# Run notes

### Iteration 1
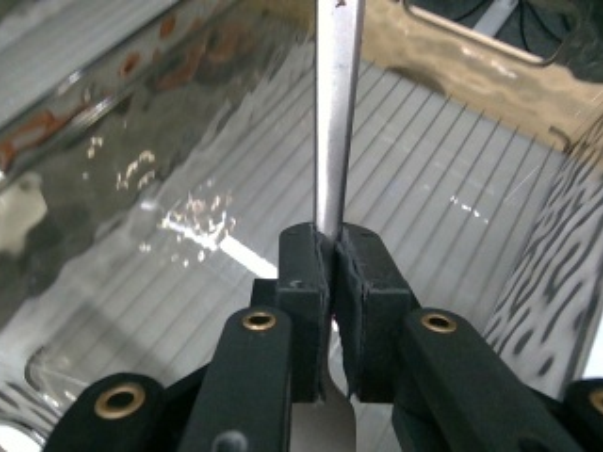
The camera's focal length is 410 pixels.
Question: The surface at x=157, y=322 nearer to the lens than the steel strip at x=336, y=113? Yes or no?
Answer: no


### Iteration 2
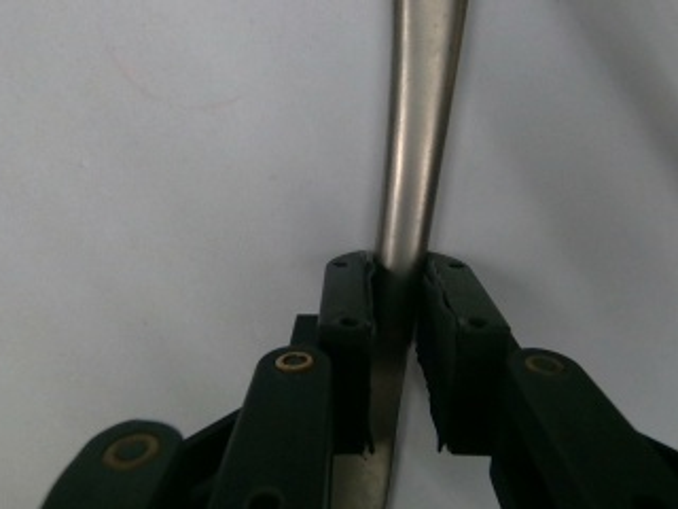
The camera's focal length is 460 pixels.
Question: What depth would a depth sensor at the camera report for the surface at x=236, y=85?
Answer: 3.8 inches

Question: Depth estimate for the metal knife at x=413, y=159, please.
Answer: 3.4 inches

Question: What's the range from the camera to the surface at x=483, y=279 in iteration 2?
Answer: 4.1 inches

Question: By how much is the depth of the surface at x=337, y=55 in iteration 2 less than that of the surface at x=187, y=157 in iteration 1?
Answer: 4.4 inches

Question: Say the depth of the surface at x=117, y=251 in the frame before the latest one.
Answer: 7.3 inches

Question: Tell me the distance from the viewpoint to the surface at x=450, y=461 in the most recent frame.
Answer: 4.5 inches

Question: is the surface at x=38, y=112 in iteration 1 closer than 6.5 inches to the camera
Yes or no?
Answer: yes

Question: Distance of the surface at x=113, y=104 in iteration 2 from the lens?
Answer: 3.9 inches

